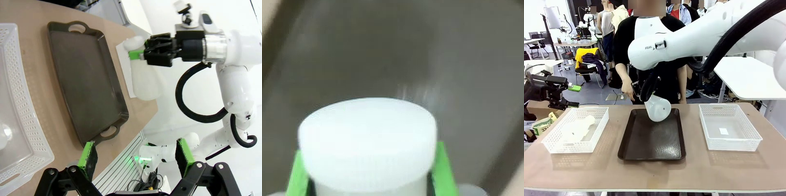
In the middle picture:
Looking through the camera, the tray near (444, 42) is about 34.1 centimeters away.
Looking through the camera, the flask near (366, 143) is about 12.2 centimeters away.
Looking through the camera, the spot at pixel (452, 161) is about 36.9 centimeters away.
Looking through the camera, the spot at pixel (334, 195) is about 12.2 centimeters away.
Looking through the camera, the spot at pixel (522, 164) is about 37.7 centimeters away.
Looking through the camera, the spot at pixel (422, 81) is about 34.8 centimeters away.
